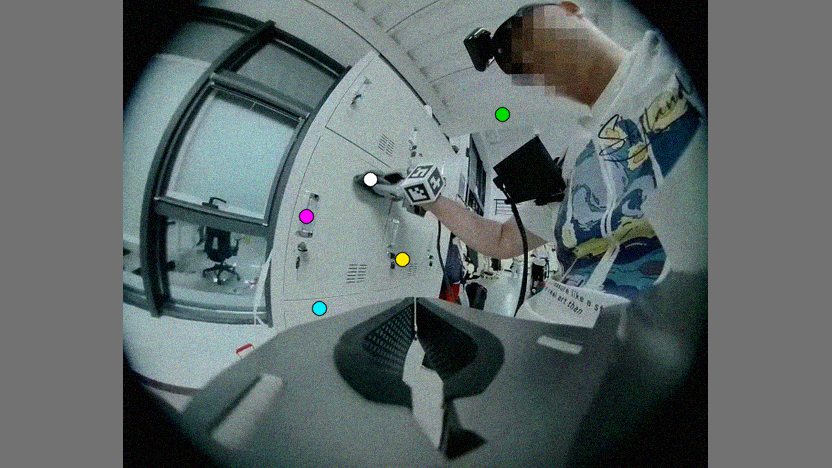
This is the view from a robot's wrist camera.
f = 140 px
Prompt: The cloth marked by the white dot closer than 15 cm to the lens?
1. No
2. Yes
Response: 1

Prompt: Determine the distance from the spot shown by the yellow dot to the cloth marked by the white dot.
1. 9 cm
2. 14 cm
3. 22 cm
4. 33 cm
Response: 4

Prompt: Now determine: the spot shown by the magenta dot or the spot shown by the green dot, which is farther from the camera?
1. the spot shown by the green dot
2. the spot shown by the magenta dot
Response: 1

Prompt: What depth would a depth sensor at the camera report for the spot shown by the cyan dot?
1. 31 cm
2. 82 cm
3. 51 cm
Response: 1

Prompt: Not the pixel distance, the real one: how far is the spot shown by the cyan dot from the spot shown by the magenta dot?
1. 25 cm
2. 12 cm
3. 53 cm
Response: 1

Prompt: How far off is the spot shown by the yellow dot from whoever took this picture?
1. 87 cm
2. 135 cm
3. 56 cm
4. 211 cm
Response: 3

